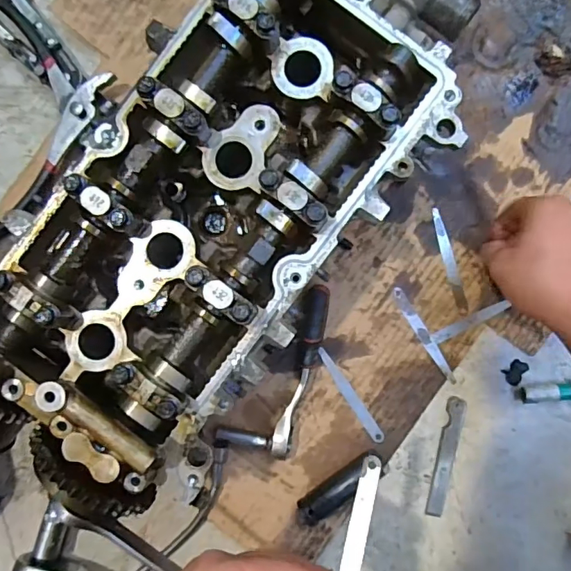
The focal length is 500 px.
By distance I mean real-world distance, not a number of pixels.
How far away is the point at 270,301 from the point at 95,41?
32.4 centimetres

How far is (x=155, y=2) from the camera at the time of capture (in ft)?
1.587

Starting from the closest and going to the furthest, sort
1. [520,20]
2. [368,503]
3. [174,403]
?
1. [368,503]
2. [174,403]
3. [520,20]

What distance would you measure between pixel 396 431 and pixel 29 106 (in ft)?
1.513

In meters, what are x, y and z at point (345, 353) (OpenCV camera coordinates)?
(0.054, 0.062, 0.439)

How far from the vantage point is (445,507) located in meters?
0.427

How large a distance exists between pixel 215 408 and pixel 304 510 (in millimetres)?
149

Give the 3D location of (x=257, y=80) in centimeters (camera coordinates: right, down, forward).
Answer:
(-1.9, -14.2, 35.6)

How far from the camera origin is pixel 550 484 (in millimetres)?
429

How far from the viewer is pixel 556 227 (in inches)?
13.44

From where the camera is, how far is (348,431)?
43.4 centimetres

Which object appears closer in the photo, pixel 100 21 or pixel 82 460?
pixel 82 460

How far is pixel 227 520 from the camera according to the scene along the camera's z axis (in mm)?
429

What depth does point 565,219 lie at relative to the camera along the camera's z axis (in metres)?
0.346

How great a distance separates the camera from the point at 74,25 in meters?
0.470

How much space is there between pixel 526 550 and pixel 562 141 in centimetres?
36.6

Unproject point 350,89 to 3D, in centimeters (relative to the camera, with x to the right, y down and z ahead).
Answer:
(4.1, -12.1, 31.5)

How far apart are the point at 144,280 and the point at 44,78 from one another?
10.42 inches

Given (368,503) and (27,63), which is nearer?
(368,503)

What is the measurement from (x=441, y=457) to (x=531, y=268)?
195mm

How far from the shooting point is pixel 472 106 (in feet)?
1.488

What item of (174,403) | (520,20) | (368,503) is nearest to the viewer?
(368,503)

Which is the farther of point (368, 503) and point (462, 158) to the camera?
point (462, 158)
